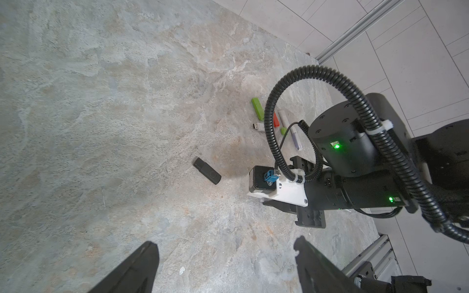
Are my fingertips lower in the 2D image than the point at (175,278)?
no

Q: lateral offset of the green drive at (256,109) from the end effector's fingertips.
right: 70 millimetres

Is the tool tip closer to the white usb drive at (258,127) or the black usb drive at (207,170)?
the black usb drive

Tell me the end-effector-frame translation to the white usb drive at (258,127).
right: 70 millimetres, then down: 32 millimetres, then forward: 300 millimetres

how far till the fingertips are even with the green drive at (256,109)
roughly 332 millimetres

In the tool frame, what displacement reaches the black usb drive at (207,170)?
left: 35 millimetres, then down: 60 millimetres, then forward: 172 millimetres

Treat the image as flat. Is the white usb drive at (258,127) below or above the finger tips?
above

